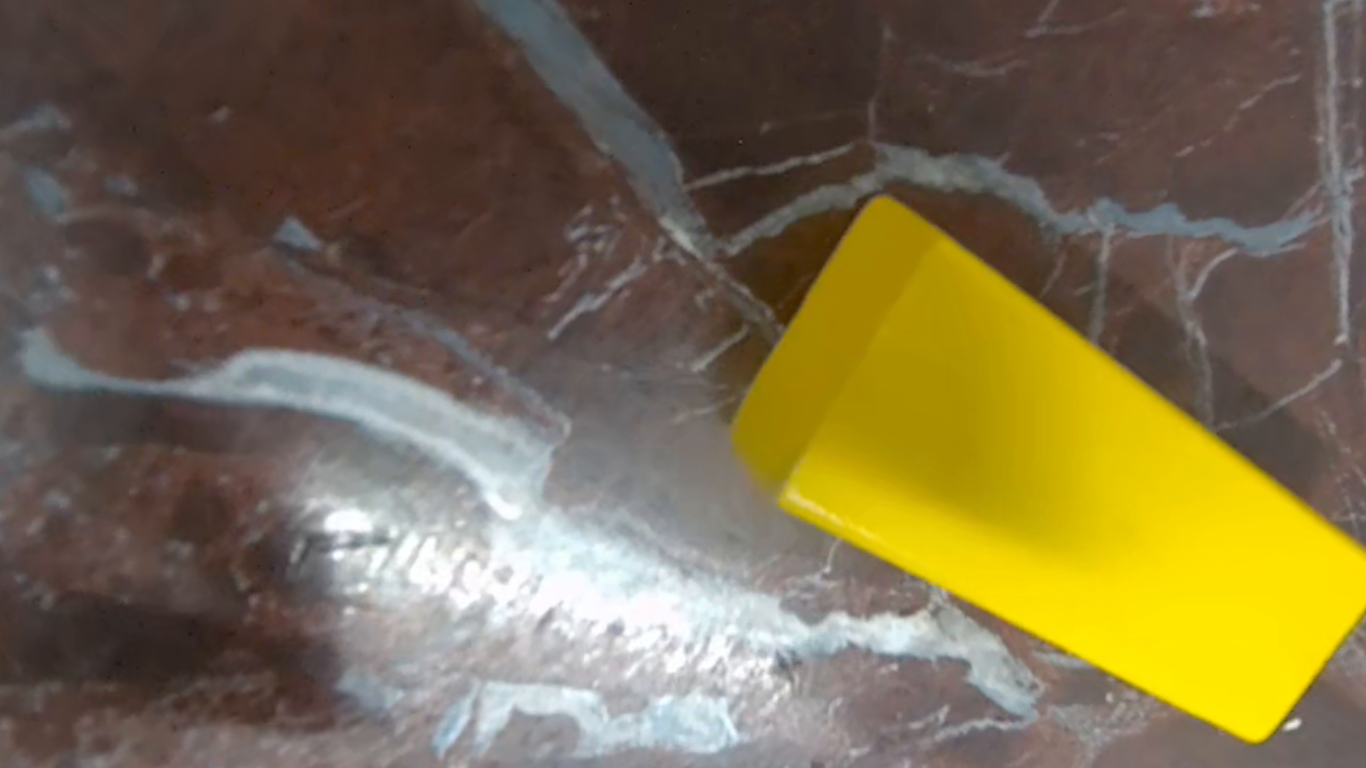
- the yellow block at pixel x=939, y=423 width, estimated: 2.9 cm
- distance camera to the yellow block at pixel x=939, y=423: 10.5 cm
